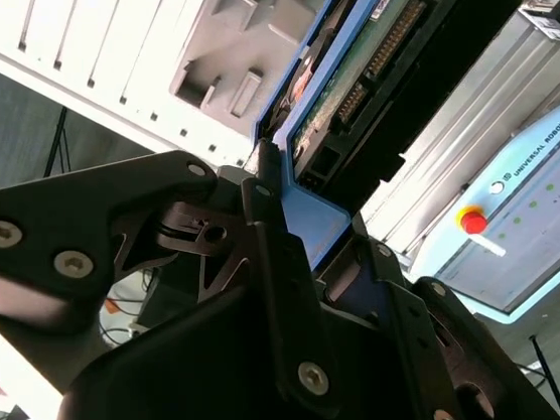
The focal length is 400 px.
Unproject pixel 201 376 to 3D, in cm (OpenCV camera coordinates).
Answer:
(-1.3, 2.7, 6.5)

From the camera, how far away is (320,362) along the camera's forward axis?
0.234 feet

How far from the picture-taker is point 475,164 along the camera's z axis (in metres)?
0.52

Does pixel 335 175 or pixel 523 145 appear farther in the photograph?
pixel 523 145

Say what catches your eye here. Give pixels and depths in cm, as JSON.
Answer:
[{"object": "disk", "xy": [356, 66], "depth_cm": 13.0}]

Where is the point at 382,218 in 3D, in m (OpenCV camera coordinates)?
(0.142, 0.011, 0.560)

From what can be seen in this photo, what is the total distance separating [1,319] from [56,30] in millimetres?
472

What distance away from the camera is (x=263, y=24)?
0.43 metres

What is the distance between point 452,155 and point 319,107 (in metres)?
0.42

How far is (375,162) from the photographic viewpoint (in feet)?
0.43

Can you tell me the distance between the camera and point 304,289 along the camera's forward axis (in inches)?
3.39

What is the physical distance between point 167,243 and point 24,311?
44mm

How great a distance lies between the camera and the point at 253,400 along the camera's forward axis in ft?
0.21

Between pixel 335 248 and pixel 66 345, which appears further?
pixel 335 248

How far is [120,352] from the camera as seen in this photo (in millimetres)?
63

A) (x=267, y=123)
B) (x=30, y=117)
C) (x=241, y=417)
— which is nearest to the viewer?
(x=241, y=417)

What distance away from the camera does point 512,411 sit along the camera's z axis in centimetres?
9.1

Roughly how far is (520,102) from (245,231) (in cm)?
49.8
